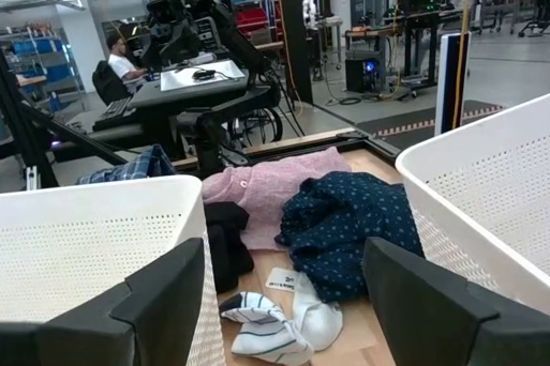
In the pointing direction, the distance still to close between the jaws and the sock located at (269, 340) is 168 millimeters.
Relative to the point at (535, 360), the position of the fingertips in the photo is higher.
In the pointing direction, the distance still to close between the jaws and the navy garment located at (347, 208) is 302 millimeters.
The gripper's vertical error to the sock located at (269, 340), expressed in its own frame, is 194 millimeters down.
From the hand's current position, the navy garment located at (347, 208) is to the right.
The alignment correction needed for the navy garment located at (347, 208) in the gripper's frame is 108 millimeters to the right and 111 millimeters down.
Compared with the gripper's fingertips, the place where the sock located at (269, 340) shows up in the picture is lower.
